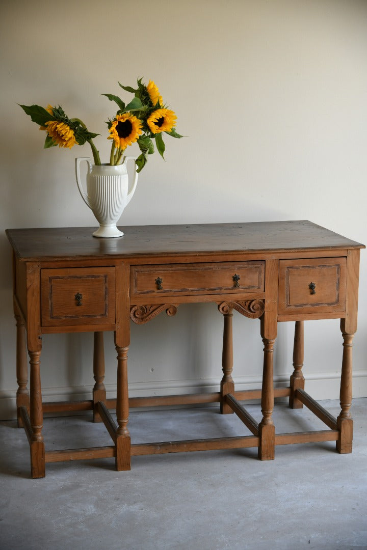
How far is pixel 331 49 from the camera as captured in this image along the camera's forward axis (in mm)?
3393

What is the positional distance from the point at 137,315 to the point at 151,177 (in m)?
0.81

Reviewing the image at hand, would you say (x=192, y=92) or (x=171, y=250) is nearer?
(x=171, y=250)

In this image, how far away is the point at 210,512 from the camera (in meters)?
2.58

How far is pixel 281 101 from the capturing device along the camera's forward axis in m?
3.39

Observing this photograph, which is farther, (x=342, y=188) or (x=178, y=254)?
(x=342, y=188)

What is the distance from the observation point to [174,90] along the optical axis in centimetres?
326

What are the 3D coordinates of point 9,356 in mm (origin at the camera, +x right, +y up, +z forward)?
(-811, -380, 3355)

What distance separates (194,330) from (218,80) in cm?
119

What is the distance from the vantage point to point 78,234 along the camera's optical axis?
120 inches

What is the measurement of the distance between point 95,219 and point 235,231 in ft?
2.14

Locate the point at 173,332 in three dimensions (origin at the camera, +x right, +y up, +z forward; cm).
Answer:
(-5, -28, 350)

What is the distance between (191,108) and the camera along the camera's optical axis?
3.30m

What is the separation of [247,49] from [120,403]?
5.61ft

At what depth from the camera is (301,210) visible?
3.52 metres

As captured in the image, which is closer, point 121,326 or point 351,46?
point 121,326

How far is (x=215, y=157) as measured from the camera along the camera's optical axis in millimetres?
3379

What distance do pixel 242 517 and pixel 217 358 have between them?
112cm

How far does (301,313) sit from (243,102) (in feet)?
3.53

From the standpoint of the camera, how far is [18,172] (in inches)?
126

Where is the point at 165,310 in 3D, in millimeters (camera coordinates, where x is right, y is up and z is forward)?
(-70, -142, 2871)
